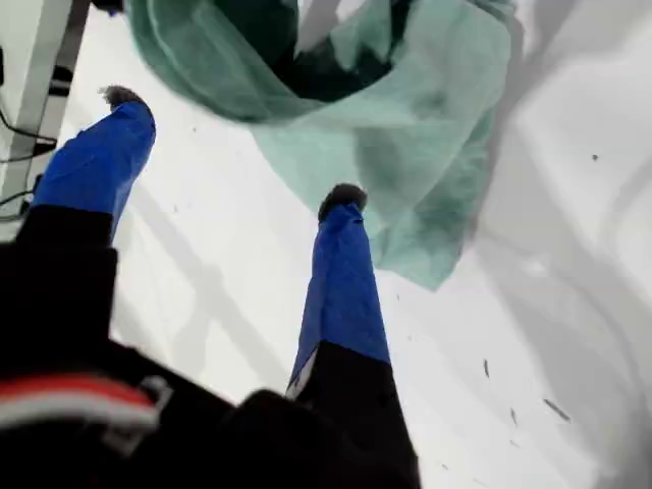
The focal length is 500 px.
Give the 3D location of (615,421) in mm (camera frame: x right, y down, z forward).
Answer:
(158, 96, 273)

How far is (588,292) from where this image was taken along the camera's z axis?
0.863ft

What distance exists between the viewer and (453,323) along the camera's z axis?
12.47 inches

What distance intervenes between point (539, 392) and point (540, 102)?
0.541ft

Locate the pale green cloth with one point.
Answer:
(427, 123)

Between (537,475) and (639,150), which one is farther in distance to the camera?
(537,475)

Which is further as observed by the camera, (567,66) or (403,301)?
(403,301)

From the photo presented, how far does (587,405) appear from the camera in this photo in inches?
10.97

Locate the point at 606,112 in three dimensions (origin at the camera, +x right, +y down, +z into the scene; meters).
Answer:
(0.125, -0.058, 0.221)

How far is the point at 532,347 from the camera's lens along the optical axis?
29.0 cm

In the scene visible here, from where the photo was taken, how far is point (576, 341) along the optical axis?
274 mm

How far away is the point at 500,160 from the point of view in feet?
0.851

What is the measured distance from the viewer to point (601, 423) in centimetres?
27.7

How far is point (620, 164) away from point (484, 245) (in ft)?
0.273

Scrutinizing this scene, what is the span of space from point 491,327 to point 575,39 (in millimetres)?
162

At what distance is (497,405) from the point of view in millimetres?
312

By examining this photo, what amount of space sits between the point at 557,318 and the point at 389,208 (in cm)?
11.0
